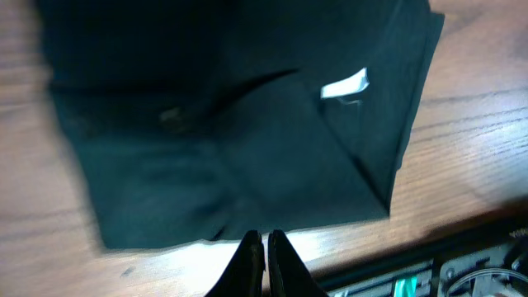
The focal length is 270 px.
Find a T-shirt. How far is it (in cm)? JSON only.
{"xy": [231, 141], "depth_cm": 18.7}
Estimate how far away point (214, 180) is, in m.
0.196
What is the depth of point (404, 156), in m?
0.222
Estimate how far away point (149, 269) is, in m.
0.214
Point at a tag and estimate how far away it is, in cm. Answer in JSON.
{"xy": [345, 85], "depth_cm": 18.9}
